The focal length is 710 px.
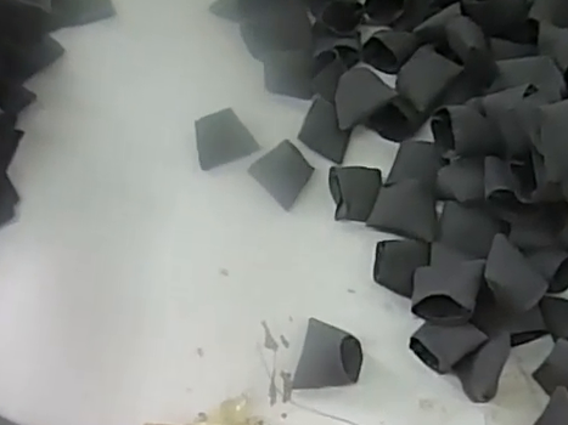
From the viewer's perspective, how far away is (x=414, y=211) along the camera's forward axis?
457 millimetres

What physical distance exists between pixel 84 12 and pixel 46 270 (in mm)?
234

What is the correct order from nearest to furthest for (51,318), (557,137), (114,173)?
(557,137) → (51,318) → (114,173)

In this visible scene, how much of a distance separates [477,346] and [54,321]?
0.849 feet

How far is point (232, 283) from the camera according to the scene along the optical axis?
45.9 cm

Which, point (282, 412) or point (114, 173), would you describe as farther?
point (114, 173)

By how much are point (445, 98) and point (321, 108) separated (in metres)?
0.088

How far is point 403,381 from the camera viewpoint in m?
0.421

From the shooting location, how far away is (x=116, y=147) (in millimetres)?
518

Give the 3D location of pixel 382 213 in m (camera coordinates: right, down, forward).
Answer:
(0.064, 0.000, 0.460)

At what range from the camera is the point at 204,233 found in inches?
18.82

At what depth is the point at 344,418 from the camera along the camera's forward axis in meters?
0.411

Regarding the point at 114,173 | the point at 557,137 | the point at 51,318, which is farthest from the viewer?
the point at 114,173

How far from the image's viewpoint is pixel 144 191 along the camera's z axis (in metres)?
0.497

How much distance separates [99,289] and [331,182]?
170 millimetres

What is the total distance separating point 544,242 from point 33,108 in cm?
37.1

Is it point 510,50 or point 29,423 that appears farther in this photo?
point 510,50

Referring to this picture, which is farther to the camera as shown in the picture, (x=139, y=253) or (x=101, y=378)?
(x=139, y=253)

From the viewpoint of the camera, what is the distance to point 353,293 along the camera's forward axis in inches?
17.86

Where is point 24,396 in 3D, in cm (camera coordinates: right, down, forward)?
(-15.2, 10.8, 41.6)

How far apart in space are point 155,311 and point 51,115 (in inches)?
7.17

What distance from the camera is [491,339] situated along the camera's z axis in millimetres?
403

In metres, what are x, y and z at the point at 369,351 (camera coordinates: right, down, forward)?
(0.052, 0.084, 0.431)
